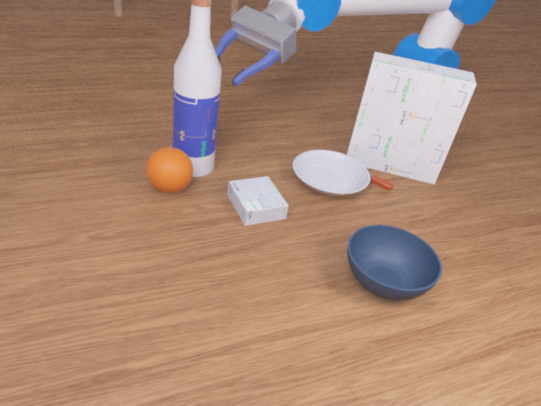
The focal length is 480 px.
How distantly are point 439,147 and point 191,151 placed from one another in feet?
1.488

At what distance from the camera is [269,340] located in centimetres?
59.2

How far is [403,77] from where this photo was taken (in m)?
0.837

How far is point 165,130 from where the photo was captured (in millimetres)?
961

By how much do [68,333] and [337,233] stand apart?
16.63 inches

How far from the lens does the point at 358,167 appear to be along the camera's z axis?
2.984 feet

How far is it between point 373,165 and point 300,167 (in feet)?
0.510

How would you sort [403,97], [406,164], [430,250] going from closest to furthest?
[430,250]
[403,97]
[406,164]

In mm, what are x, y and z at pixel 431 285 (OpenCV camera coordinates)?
(211, 108, 634)

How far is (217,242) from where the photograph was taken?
0.720 m

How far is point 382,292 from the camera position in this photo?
634 mm

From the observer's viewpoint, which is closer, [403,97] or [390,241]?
[390,241]

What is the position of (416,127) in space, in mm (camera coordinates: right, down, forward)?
(267, -137, 882)

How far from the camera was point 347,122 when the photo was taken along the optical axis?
43.46 inches

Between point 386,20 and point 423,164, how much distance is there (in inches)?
44.23

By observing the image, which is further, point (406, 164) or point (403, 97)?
point (406, 164)

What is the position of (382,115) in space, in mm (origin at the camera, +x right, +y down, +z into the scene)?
(206, -160, 884)

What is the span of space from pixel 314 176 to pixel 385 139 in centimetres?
15.2

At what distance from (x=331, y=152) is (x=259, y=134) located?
16.4 centimetres

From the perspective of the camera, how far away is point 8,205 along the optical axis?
0.722 metres

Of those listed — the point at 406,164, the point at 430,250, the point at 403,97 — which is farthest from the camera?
the point at 406,164

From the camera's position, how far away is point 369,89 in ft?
2.829
